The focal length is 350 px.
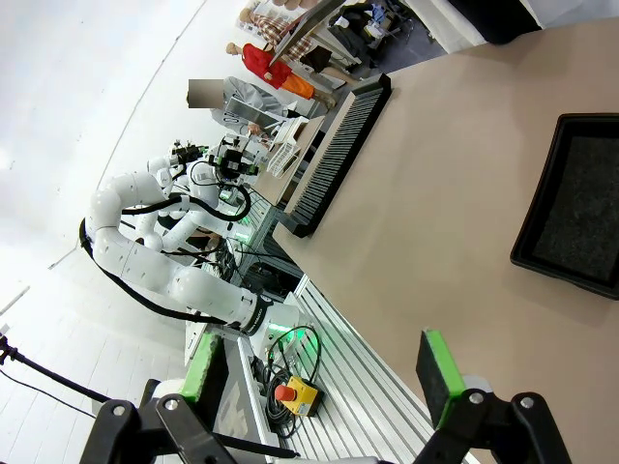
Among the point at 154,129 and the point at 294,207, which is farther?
the point at 154,129

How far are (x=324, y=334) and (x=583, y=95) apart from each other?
79.5cm

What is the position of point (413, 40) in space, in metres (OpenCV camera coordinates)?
(1.091, -2.135, 3.195)

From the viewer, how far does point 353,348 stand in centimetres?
77.2

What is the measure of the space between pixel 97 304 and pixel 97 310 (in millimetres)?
143

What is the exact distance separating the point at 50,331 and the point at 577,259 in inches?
160.77

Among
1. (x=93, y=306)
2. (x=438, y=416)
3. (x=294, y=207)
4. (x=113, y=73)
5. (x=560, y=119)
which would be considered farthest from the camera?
(x=113, y=73)

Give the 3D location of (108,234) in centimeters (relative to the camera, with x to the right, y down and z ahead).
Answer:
(-55.0, -1.4, 83.6)

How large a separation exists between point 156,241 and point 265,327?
1.275 metres

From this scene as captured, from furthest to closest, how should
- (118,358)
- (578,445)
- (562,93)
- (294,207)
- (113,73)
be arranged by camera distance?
(113,73) > (118,358) > (294,207) > (562,93) > (578,445)

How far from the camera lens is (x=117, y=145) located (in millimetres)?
4718

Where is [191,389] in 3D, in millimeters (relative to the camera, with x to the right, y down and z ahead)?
(-41, 51, 106)

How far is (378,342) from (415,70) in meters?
0.662

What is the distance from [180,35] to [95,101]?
5.496 feet

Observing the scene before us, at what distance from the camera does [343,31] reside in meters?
3.386

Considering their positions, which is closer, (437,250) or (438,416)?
(438,416)

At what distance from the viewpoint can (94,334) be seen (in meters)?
3.332

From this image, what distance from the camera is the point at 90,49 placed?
4.059 metres

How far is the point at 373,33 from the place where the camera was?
138.59 inches

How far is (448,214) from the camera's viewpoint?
477 millimetres

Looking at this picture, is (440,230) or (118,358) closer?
(440,230)

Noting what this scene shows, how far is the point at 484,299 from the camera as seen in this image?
0.359 meters

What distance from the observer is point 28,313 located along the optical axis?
2.813 metres
